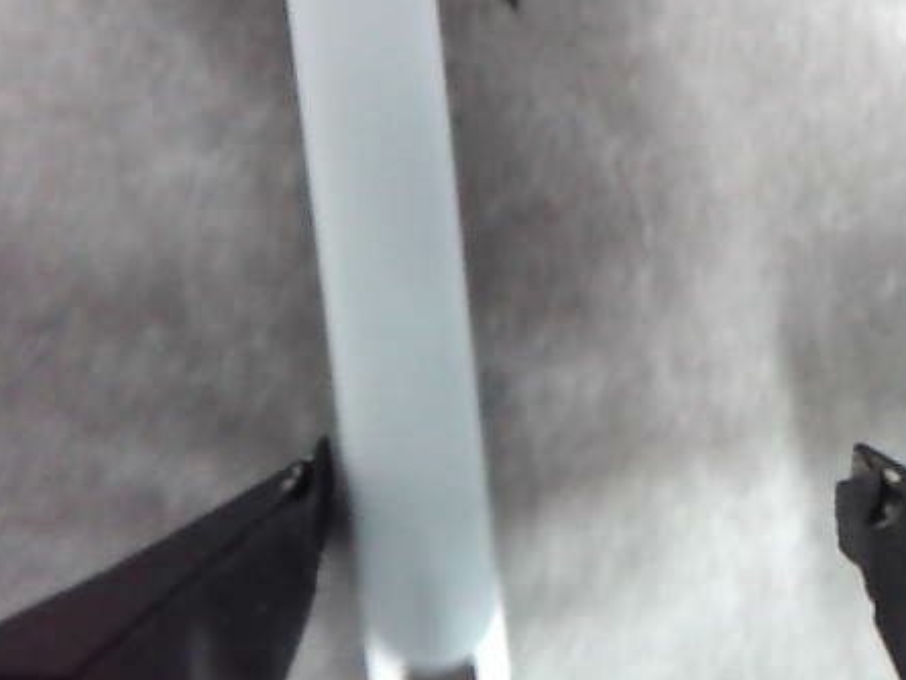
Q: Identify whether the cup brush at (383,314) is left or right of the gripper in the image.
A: Left
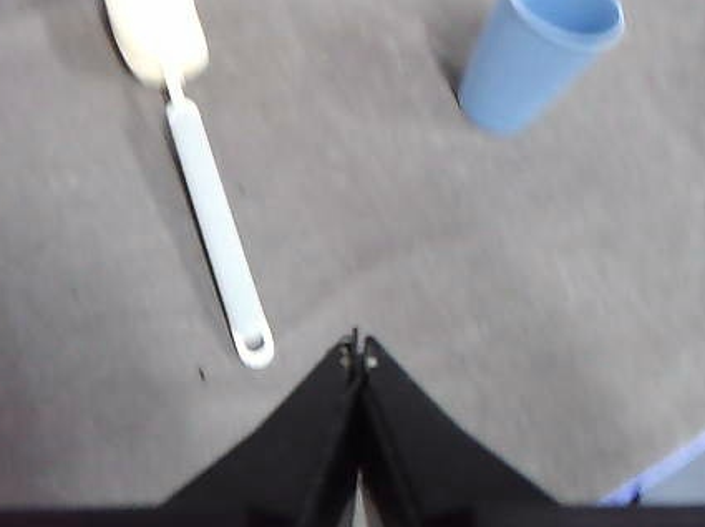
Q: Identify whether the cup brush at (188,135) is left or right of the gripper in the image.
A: Left
